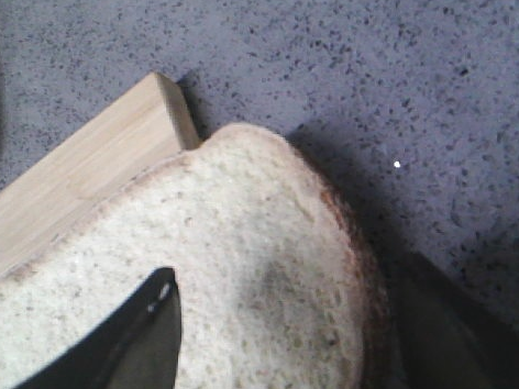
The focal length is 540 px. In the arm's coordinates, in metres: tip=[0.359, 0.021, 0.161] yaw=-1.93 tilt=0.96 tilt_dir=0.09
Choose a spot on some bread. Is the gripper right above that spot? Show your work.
Bread: at (279, 280)
Going straight down, the gripper lands at: (341, 316)
Offset right in the image ≈ -0.017 m
Offset up in the image ≈ 0.011 m
Image right, in the arm's axes = (cos(yaw), sin(yaw)) = (cos(-1.93), sin(-1.93)) = (-0.352, -0.936)
Image up, in the arm's axes = (-sin(yaw), cos(yaw)) = (0.936, -0.352)
Move = offset right · image right + offset up · image up = -0.017 · (-0.352, -0.936) + 0.011 · (0.936, -0.352) = (0.016, 0.012) m
Goal = tip + move = (0.359, 0.021) + (0.016, 0.012) = (0.375, 0.033) m
Distance to move = √(0.016² + 0.012²) = 0.02000 m
Lined up (within 0.02 m)? 0.02000 ≥ 0.02, so no
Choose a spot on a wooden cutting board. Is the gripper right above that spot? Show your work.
Wooden cutting board: at (145, 128)
Going straight down, the gripper lands at: (341, 316)
Offset right in the image ≈ -0.088 m
Offset up in the image ≈ 0.086 m
Image right, in the arm's axes = (cos(yaw), sin(yaw)) = (cos(-1.93), sin(-1.93)) = (-0.352, -0.936)
Image up, in the arm's axes = (-sin(yaw), cos(yaw)) = (0.936, -0.352)
Move = offset right · image right + offset up · image up = -0.088 · (-0.352, -0.936) + 0.086 · (0.936, -0.352) = (0.111, 0.052) m
Goal = tip + move = (0.359, 0.021) + (0.111, 0.052) = (0.470, 0.073) m
Distance to move = √(0.111² + 0.052²) = 0.123 m
Lined up (within 0.02 m)? 0.123 ≥ 0.02, so no
